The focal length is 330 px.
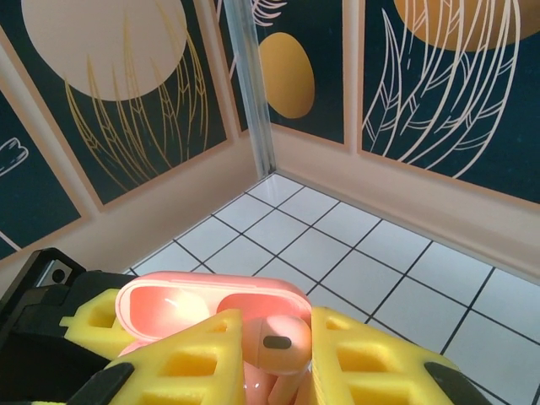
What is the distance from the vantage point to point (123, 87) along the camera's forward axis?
58.7 cm

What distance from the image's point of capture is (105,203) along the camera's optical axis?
2.096 ft

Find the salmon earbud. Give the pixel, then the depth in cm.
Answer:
(274, 338), 8.5 cm

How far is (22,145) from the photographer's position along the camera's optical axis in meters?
0.515

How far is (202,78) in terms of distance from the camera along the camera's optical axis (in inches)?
26.98

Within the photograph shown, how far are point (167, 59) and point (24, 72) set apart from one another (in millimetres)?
231

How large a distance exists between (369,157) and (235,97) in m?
0.331

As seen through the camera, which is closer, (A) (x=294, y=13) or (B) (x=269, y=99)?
(A) (x=294, y=13)

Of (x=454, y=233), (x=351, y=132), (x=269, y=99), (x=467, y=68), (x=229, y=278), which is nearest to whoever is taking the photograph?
(x=229, y=278)

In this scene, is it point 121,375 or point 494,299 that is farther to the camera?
point 494,299

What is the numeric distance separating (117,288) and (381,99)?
54.7 cm

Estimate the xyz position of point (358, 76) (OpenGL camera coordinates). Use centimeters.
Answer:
(15.2, 22.4, -57.2)

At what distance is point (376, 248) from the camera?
596 mm

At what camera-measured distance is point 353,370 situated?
7.2 centimetres

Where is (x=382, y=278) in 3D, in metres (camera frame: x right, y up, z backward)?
(0.185, -0.119, -0.543)

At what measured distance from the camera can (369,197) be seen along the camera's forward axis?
694mm

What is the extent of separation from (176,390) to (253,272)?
0.546m

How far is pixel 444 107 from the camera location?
494 mm
